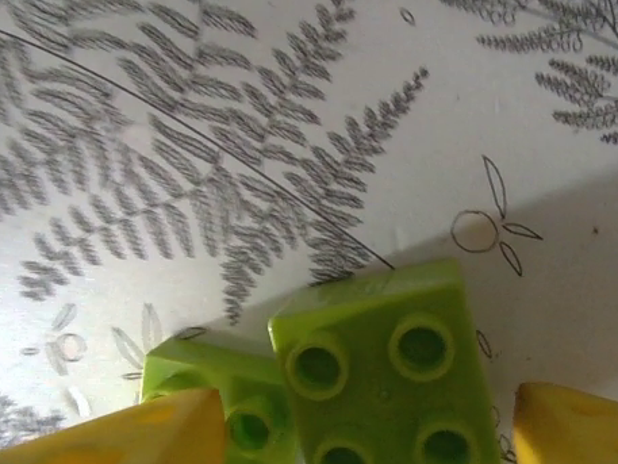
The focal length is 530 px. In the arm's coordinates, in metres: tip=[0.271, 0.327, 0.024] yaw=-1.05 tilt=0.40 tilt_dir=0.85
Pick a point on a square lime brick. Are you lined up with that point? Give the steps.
Square lime brick: pixel (380, 380)
Where the gripper would land: (370, 411)
Error right in the image ≈ 0.003 m
Error up in the image ≈ 0.010 m
Image right, in the arm's axes = (cos(yaw), sin(yaw)) = (cos(-1.05), sin(-1.05)) = (0.498, -0.867)
Image up, in the arm's axes = (-sin(yaw), cos(yaw)) = (0.867, 0.498)
Move = error right × image right + error up × image up = 0.003 × (0.498, -0.867) + 0.010 × (0.867, 0.498) = (0.010, 0.002) m
Goal = tip + move = (0.271, 0.327) + (0.010, 0.002) = (0.281, 0.329) m
Length of the move = √(0.010² + 0.002²) = 0.010 m
Lined up (within 0.02 m)? 0.010 < 0.02, so yes
